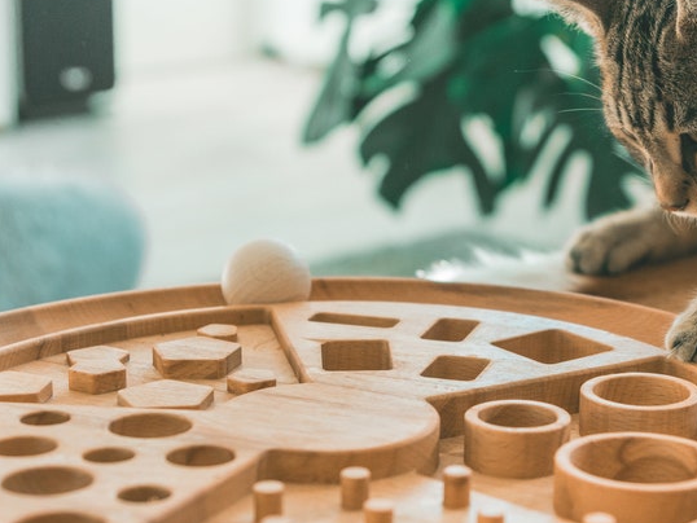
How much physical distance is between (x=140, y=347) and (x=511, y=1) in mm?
1494

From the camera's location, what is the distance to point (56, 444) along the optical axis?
0.66 metres

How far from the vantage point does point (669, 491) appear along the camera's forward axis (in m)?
0.59

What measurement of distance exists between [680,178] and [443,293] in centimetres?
31

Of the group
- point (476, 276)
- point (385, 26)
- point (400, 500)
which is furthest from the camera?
point (385, 26)

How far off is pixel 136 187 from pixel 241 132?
1.90 ft

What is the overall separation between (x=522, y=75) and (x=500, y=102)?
0.21ft

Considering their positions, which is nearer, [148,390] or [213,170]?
[148,390]

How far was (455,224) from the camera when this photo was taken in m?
2.81

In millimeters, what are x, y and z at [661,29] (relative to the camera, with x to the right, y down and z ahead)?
(301, -224, 1118)

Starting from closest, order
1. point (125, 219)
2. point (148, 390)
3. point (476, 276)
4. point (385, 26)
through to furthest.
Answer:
point (148, 390)
point (476, 276)
point (125, 219)
point (385, 26)

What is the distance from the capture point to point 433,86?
7.05 feet

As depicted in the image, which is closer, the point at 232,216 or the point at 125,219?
the point at 125,219

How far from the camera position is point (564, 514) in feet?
2.01

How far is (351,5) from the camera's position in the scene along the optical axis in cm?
212

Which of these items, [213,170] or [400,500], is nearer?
[400,500]

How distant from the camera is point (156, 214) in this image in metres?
2.75

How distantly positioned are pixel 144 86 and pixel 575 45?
1892mm

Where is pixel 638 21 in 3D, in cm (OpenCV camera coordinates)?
(29, -24, 115)

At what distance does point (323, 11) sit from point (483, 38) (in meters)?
0.30

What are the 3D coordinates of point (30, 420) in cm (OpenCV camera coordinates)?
(-19, 9, 70)

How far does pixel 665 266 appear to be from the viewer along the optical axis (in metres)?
1.33

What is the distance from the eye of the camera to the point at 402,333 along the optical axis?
844 mm
